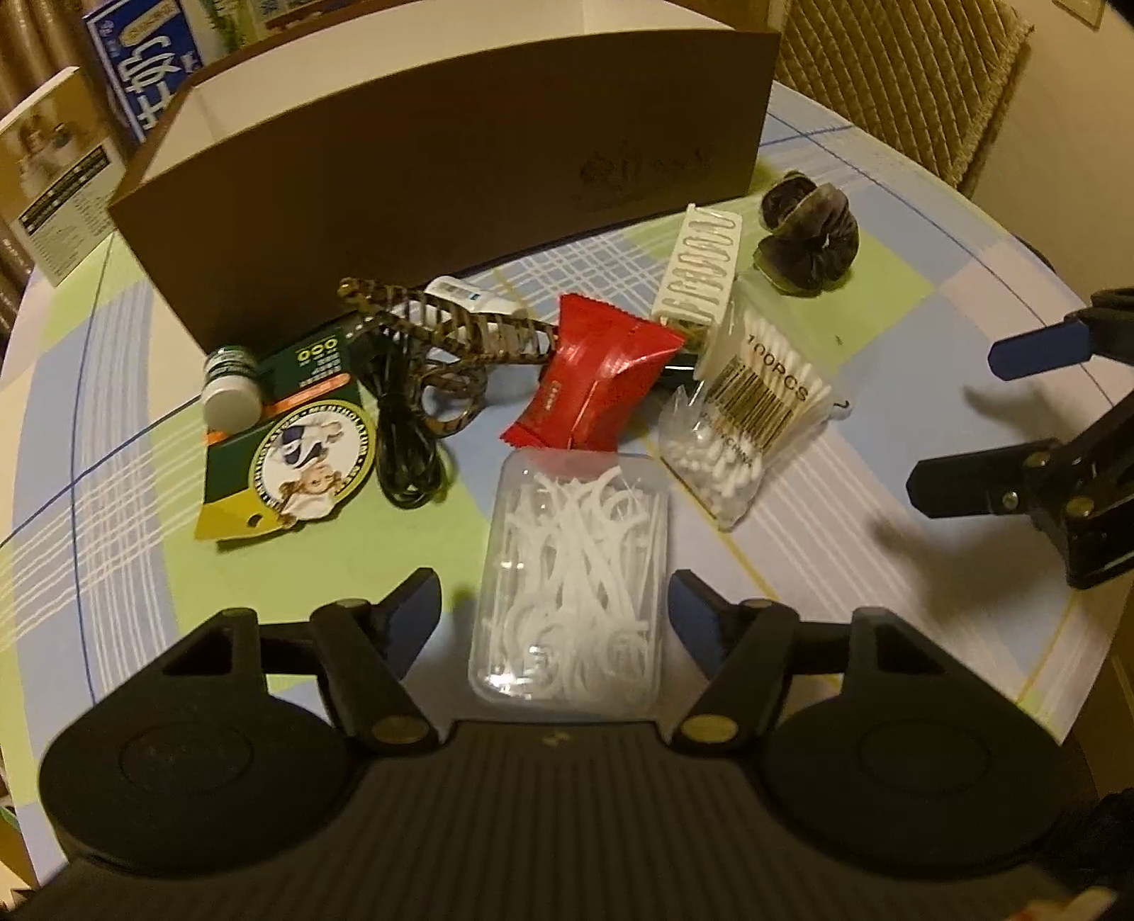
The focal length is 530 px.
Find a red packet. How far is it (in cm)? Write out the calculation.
Position in the image: (608, 359)
Endpoints: (567, 447), (625, 312)
Span in the image = √((625 - 567)² + (447 - 312)²) = 147 px
True span ≈ 5.4 cm
Depth = focal length · true span / span in the image = 530 · 5.4 / 147 = 19.5 cm
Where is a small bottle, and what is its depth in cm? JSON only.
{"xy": [230, 394], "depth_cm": 21.0}
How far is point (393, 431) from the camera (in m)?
0.20
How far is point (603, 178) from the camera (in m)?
0.25
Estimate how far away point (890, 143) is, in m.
0.62
